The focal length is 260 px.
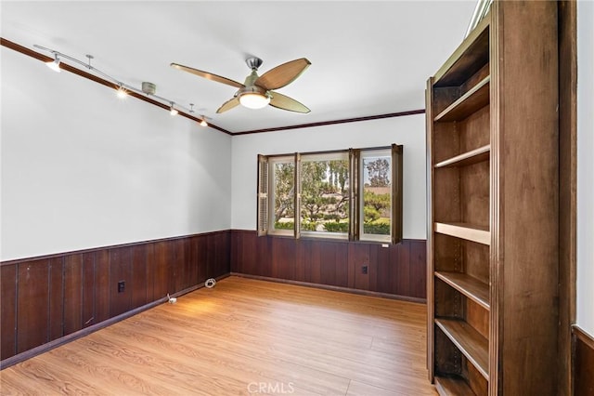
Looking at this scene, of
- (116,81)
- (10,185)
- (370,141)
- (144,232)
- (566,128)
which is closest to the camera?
(566,128)

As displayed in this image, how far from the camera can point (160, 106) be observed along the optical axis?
11.2ft

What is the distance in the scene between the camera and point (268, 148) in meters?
4.55

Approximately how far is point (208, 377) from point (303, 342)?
89cm

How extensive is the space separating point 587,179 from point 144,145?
3.78 m

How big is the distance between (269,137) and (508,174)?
379 centimetres

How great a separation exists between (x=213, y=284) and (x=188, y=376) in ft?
7.20

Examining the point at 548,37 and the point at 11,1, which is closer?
the point at 548,37

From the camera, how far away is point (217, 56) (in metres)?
2.26

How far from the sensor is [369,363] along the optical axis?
220cm

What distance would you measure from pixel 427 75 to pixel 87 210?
12.1 feet

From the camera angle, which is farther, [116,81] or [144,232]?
[144,232]

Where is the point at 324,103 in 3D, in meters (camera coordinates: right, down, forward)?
(0.35, -1.22, 3.37)

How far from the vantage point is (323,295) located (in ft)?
12.4

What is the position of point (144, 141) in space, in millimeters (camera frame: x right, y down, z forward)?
(-1883, -693, 3215)

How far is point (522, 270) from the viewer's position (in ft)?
3.80

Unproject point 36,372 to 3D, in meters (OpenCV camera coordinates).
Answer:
(-2.04, 1.36, 2.04)

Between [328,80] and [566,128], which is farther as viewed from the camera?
[328,80]

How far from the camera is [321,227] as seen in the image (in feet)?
13.9

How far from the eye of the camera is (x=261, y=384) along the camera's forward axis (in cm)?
193

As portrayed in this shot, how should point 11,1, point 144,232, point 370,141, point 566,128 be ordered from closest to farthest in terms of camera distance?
1. point 566,128
2. point 11,1
3. point 144,232
4. point 370,141

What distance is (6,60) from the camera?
210 cm

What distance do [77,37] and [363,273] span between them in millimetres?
4008
